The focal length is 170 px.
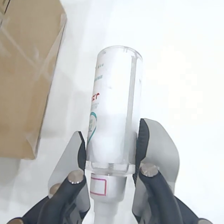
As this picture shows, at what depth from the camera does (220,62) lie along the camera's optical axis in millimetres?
231

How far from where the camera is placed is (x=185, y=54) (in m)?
0.243

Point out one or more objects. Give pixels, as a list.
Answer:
- bottle (116, 86)

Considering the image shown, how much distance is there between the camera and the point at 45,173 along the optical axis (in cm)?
23.2

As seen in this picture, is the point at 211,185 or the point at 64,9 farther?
the point at 64,9

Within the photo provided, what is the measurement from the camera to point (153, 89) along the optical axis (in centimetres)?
23.7

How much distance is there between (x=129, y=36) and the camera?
10.50 inches

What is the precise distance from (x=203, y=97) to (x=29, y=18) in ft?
0.767

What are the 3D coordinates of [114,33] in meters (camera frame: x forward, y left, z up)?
(0.273, -0.002, 0.117)

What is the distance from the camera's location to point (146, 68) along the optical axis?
24.8cm

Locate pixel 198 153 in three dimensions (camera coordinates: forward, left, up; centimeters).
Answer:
(20.4, -10.4, -5.3)

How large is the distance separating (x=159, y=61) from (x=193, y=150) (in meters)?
0.128

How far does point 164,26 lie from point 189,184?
8.76 inches

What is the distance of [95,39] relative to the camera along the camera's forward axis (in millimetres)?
276

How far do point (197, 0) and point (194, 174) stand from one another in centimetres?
25.6

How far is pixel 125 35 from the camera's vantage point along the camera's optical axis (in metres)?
0.268
